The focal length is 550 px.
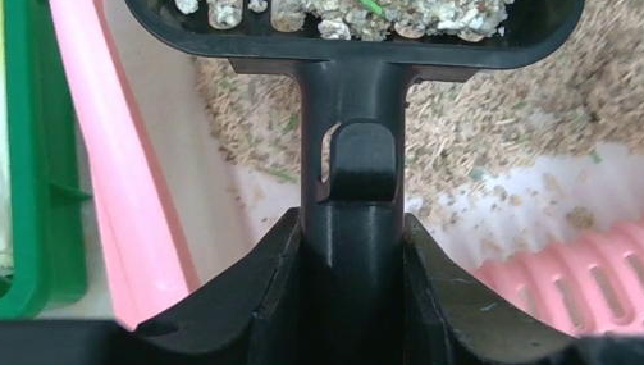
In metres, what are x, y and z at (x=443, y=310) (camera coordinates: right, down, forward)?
(0.019, 0.020, 0.085)

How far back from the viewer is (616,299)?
166 millimetres

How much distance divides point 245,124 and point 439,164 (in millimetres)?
103

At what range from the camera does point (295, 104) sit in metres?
0.288

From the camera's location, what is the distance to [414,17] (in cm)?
12.0

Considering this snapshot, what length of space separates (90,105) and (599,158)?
220 mm

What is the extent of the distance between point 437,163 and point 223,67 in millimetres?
126

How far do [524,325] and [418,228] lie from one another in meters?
0.057

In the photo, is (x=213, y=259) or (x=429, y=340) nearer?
(x=429, y=340)

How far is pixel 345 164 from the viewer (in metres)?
0.112

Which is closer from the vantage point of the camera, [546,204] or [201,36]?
[201,36]

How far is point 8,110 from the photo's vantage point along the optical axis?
25.2cm

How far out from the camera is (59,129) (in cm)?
29.8

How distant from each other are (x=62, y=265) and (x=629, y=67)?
0.285 m

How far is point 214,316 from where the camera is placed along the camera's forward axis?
0.082 meters

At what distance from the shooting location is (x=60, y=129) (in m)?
0.300

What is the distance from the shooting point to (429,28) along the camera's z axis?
12.1 centimetres

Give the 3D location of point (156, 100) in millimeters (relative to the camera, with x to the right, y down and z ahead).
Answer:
(-87, -43, 293)

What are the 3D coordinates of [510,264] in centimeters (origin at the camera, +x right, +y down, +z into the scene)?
(6.3, 2.7, 18.4)

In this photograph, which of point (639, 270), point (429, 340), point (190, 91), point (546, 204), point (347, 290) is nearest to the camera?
point (429, 340)

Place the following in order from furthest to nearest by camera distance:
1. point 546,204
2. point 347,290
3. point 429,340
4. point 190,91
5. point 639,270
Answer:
1. point 190,91
2. point 546,204
3. point 639,270
4. point 347,290
5. point 429,340

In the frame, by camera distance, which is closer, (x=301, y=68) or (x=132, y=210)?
(x=301, y=68)

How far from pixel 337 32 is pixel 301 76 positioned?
1.2 centimetres
